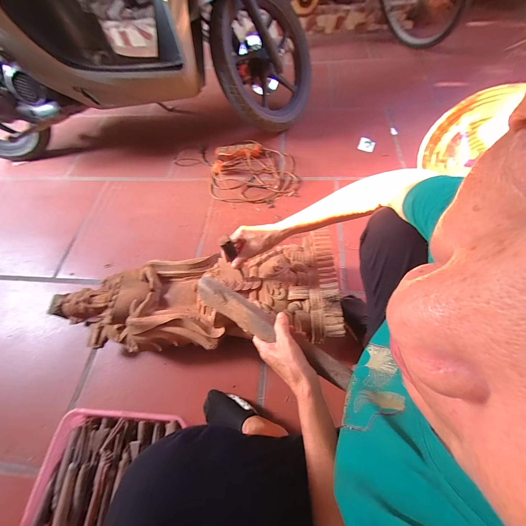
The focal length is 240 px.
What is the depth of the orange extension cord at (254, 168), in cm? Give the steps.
Endpoints: (210, 179), (300, 179)
Physical span: about 39.1 cm
Apparent span = 300 - 210 = 90 px
Depth = focal length * physical span / apparent span = 240 * 39.1 / 90 = 104.3 cm
